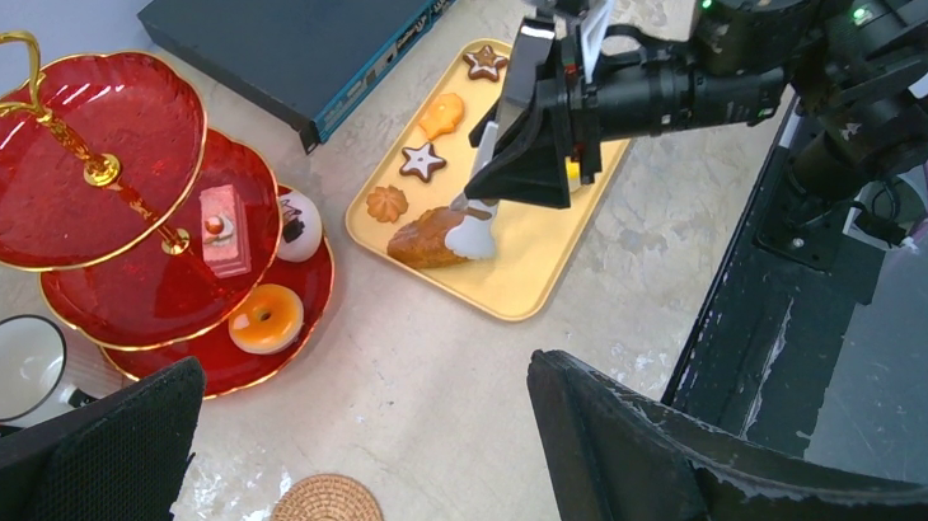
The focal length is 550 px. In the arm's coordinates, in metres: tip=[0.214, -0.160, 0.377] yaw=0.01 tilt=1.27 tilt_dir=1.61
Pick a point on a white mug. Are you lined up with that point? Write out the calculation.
White mug: at (19, 390)
Spot straight below the gripper: (424, 476)
Offset right in the image ≈ -0.332 m
Offset up in the image ≈ 0.058 m
Image right, in the arm's axes = (cos(yaw), sin(yaw)) = (cos(0.01), sin(0.01)) = (1.000, 0.010)
Image up, in the arm's axes = (-sin(yaw), cos(yaw)) = (-0.010, 1.000)
Move = offset right × image right + offset up × image up = -0.332 × (1.000, 0.010) + 0.058 × (-0.010, 1.000) = (-0.333, 0.055) m
Target = tip + move = (0.214, -0.160) + (-0.333, 0.055) = (-0.119, -0.105) m
Distance to move = √((-0.333)² + 0.055²) = 0.338 m
Lined up (within 0.02 m)? 0.338 ≥ 0.02, so no
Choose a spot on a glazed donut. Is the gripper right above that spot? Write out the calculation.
Glazed donut: at (266, 318)
Spot straight below the gripper: (424, 476)
Offset right in the image ≈ -0.145 m
Offset up in the image ≈ 0.134 m
Image right, in the arm's axes = (cos(yaw), sin(yaw)) = (cos(0.01), sin(0.01)) = (1.000, 0.010)
Image up, in the arm's axes = (-sin(yaw), cos(yaw)) = (-0.010, 1.000)
Move = offset right × image right + offset up × image up = -0.145 × (1.000, 0.010) + 0.134 × (-0.010, 1.000) = (-0.146, 0.133) m
Target = tip + move = (0.214, -0.160) + (-0.146, 0.133) = (0.068, -0.027) m
Distance to move = √((-0.146)² + 0.133²) = 0.197 m
Lined up (within 0.02 m)? 0.197 ≥ 0.02, so no
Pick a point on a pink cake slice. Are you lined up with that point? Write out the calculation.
Pink cake slice: at (225, 229)
Spot straight below the gripper: (424, 476)
Offset right in the image ≈ -0.143 m
Offset up in the image ≈ 0.162 m
Image right, in the arm's axes = (cos(yaw), sin(yaw)) = (cos(0.01), sin(0.01)) = (1.000, 0.010)
Image up, in the arm's axes = (-sin(yaw), cos(yaw)) = (-0.010, 1.000)
Move = offset right × image right + offset up × image up = -0.143 × (1.000, 0.010) + 0.162 × (-0.010, 1.000) = (-0.145, 0.161) m
Target = tip + move = (0.214, -0.160) + (-0.145, 0.161) = (0.069, 0.001) m
Distance to move = √((-0.145)² + 0.161²) = 0.217 m
Lined up (within 0.02 m)? 0.217 ≥ 0.02, so no
